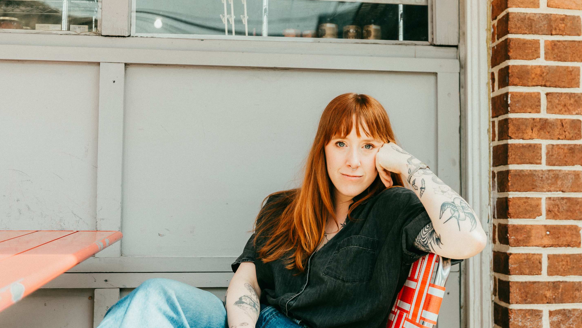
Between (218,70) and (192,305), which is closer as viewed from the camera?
(192,305)

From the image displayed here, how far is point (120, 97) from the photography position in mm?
1953

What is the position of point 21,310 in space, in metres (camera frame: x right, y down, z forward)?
(-1.03, 0.56, 1.90)

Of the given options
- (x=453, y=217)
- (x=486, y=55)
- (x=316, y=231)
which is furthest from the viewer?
(x=486, y=55)

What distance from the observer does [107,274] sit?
1896 mm

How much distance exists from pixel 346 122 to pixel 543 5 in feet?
2.75

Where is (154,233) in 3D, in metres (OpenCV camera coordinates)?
(-0.54, 0.27, 1.95)

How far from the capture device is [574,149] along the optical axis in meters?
1.66

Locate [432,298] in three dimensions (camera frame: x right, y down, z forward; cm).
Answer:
(35, 33, 120)

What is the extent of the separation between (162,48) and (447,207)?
1319mm

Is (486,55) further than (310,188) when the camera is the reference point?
Yes

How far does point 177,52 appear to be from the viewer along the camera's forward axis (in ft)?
6.51

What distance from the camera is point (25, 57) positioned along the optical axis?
1948mm

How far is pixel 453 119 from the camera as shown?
2029 millimetres

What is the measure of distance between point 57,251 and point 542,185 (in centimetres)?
149

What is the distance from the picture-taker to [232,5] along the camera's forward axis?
2.09m

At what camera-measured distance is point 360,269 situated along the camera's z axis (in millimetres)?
1423

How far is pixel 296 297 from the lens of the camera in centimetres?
145

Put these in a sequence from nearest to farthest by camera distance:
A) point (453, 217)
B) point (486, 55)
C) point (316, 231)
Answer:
point (453, 217)
point (316, 231)
point (486, 55)

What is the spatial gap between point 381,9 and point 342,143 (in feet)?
2.83

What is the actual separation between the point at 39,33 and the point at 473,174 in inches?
70.5

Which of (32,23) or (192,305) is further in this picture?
(32,23)

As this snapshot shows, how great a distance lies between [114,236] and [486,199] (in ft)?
4.40
